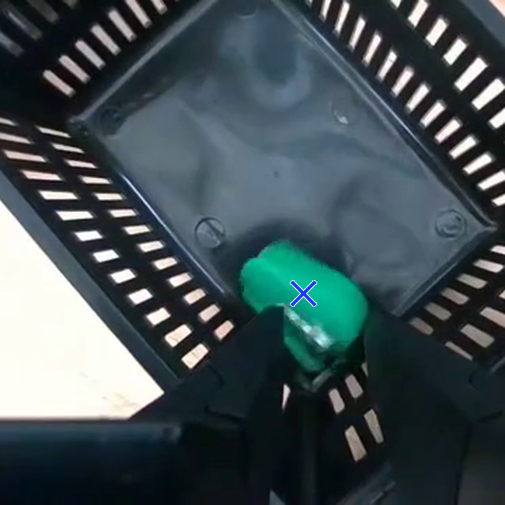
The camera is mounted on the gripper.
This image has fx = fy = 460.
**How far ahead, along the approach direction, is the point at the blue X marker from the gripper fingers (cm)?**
1.9 cm

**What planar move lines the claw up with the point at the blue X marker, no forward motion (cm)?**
left 0.6 cm, then up 0.0 cm

